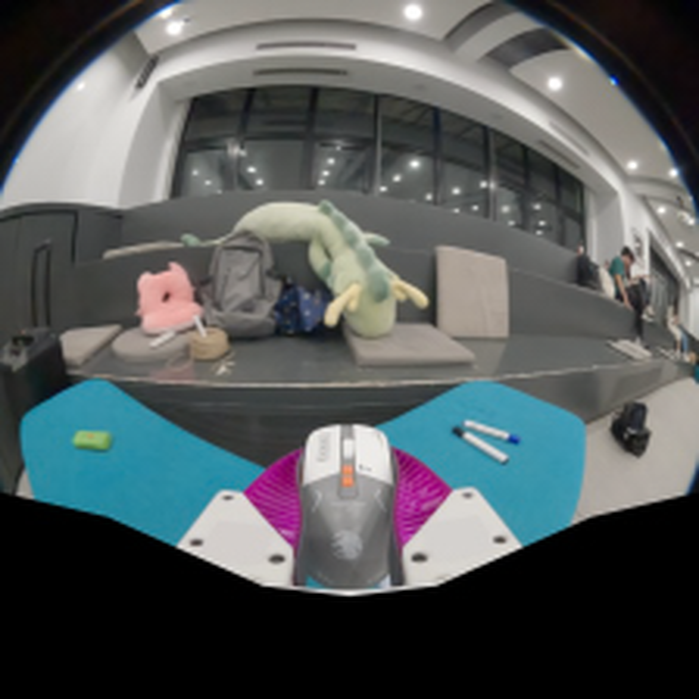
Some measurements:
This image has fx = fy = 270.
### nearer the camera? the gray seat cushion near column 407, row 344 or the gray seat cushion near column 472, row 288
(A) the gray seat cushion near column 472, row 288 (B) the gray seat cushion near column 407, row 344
B

